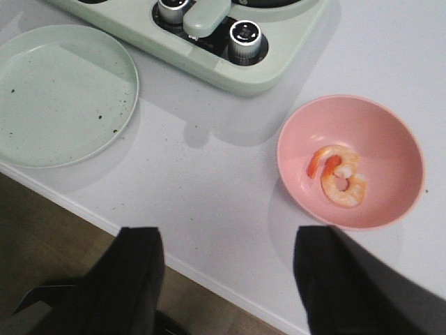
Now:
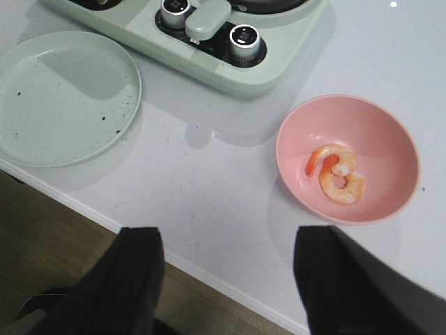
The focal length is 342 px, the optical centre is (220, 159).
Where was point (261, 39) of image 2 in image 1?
[263, 35]
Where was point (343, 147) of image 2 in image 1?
[345, 148]
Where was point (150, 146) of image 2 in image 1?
[148, 146]
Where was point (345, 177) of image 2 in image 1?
[347, 179]
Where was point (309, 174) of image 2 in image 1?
[311, 176]
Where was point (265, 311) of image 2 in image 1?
[264, 316]
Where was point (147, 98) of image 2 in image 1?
[145, 95]
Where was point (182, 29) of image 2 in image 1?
[180, 24]
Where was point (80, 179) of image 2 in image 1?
[76, 180]
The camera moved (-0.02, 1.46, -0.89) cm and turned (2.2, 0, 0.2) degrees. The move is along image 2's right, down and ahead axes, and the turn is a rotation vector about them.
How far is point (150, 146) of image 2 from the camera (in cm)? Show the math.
Same point in image 1: (148, 146)
Lens distortion: small
Corrected for the turn = (148, 146) rotated by (-2.2, 0, -0.2) degrees = (148, 159)
Parallax in y = 159 - 146 = 13 px
Pixels from centre = 159 - 159 = 0 px
Depth = (focal length · move down - pixels from centre · move ahead) / parallax = (342 · 1.46 - 0 · (-0.89)) / 13 = (499.32 - 0) / 13 = 499.32 / 13 = 38.4 cm
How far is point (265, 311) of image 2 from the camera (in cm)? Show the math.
Same point in image 1: (264, 316)
Lens distortion: small
Corrected for the turn = (264, 316) rotated by (-2.2, 0, -0.2) degrees = (265, 332)
Parallax in y = 332 - 311 = 21 px
Pixels from centre = 332 - 159 = 173 px
Depth = (focal length · move down - pixels from centre · move ahead) / parallax = (342 · 1.46 - 173 · (-0.89)) / 21 = (499.32 - (-153.97)) / 21 = 653.29 / 21 = 31.1 cm
